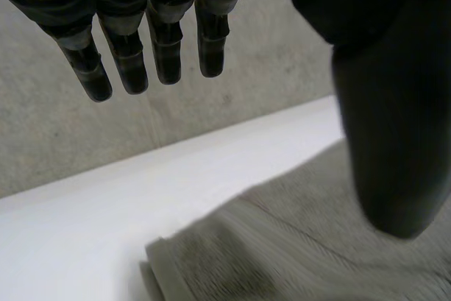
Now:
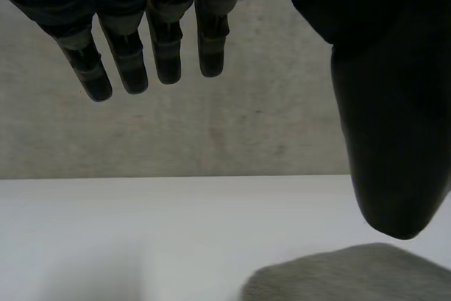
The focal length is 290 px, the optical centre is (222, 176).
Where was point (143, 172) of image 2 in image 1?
[99, 162]
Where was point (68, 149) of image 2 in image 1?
[17, 162]
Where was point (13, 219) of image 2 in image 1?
out of view
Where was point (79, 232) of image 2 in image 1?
[32, 230]
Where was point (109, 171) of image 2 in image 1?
[66, 171]
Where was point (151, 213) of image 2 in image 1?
[102, 195]
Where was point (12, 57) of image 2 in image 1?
out of view
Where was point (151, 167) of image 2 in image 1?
[106, 154]
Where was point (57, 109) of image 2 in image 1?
out of view
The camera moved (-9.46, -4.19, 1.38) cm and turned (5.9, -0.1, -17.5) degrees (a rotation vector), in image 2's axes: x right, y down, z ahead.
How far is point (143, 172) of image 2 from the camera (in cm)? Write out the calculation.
In image 1: (99, 162)
Lens distortion: small
With the camera's turn undone = (99, 162) rotated by (-5.9, 0.1, 17.5) degrees = (106, 155)
Shift in x = 106 − 143 = -37 px
Pixels from centre = 106 − 222 = -116 px
Depth = (focal length × move right − pixels from centre × move ahead) ÷ shift = (290 × (-9.46) − (-116) × 1.38) ÷ (-37) = (-2743.4 − (-160.08)) ÷ (-37) = -2583.32 ÷ (-37) = 69.8 cm
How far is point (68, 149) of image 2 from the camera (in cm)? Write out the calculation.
In image 1: (17, 162)
Lens distortion: small
With the camera's turn undone = (17, 162) rotated by (-5.9, 0.1, 17.5) degrees = (29, 131)
Shift in x = 29 − 68 = -39 px
Pixels from centre = 29 − 222 = -193 px
Depth = (focal length × move right − pixels from centre × move ahead) ÷ shift = (290 × (-9.46) − (-193) × 1.38) ÷ (-39) = (-2743.4 − (-266.34)) ÷ (-39) = -2477.06 ÷ (-39) = 63.5 cm
